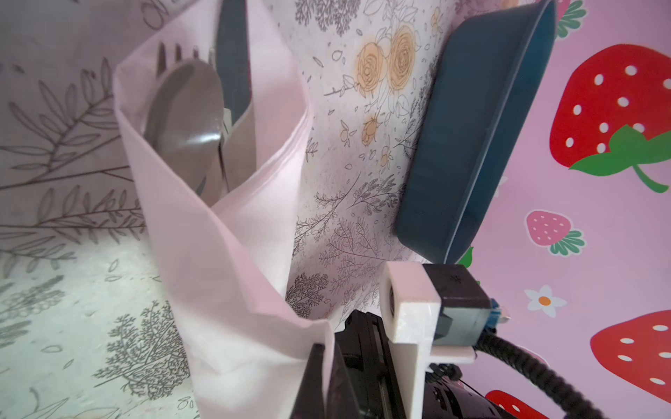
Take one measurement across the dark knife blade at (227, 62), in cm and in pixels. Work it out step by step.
Real span ≈ 1.4 cm
Opposite edges: (215, 63), (249, 61)
Span in the image = √((249 − 215)² + (63 − 61)²) = 34 px
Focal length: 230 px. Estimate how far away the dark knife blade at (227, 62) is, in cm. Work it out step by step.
Distance from the camera = focal length × real span ÷ span in the image = 230 × 1.4 ÷ 34 = 9.5 cm
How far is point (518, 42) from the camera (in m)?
0.170
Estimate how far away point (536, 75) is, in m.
0.272
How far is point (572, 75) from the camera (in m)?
0.408
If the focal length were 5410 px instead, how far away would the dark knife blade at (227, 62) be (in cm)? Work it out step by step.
Distance from the camera = focal length × real span ÷ span in the image = 5410 × 1.4 ÷ 34 = 222.8 cm
